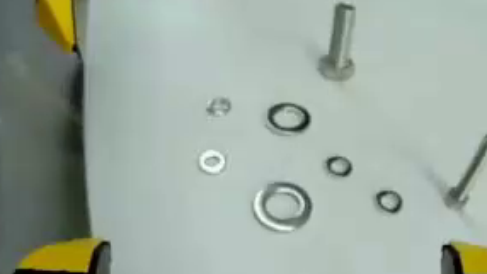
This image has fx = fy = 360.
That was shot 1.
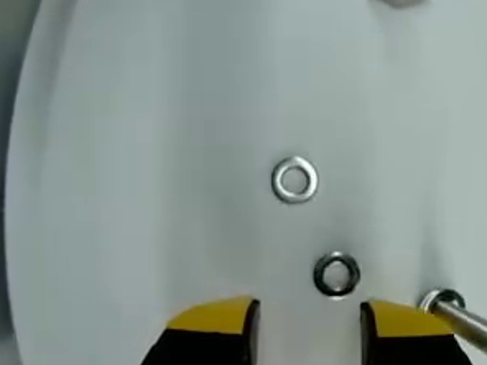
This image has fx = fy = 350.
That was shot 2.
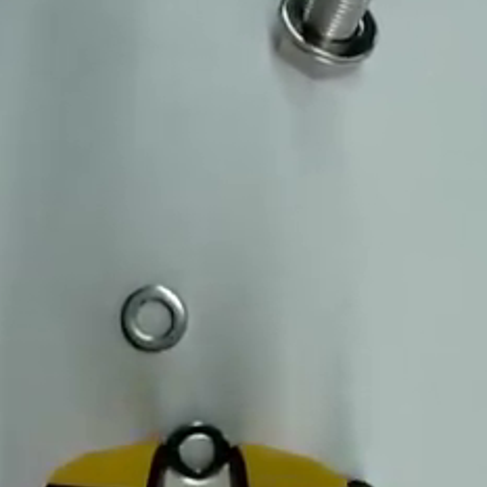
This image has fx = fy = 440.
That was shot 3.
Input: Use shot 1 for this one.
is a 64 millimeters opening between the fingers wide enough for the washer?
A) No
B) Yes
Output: B
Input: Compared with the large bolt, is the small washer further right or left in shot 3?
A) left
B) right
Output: A
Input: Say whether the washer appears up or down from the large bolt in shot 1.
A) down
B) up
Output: A
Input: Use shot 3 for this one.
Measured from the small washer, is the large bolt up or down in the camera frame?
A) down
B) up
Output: B
